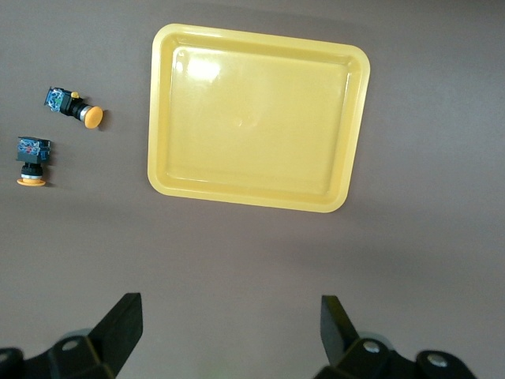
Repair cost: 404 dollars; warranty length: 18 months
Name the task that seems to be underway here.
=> Possibly putting small items on a tray
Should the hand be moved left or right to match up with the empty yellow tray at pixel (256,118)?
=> Right, I think.
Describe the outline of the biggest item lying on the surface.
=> Rectangle with rounded corners
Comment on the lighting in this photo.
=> Soft and fairly even, with a bright glare spot
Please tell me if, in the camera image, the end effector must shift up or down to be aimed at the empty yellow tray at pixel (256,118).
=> Up, in the image.
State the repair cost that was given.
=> The repair cost is 404 dollars.
